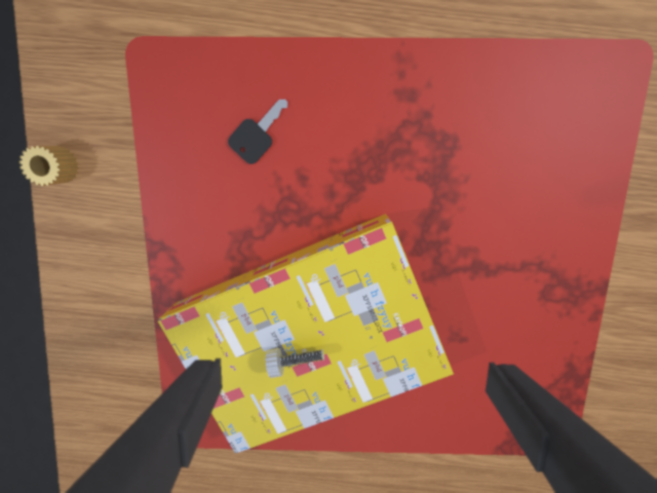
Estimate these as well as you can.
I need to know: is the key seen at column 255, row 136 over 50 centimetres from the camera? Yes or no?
no

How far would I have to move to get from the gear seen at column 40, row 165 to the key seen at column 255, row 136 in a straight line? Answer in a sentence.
The segment joining the gear seen at column 40, row 165 and the key seen at column 255, row 136 has a length of 15.3 centimetres.

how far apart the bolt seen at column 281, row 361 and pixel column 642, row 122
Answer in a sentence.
The bolt seen at column 281, row 361 and pixel column 642, row 122 are 30.0 centimetres apart.

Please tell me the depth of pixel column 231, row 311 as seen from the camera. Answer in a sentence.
Pixel column 231, row 311 sits 27.7 centimetres from the camera.

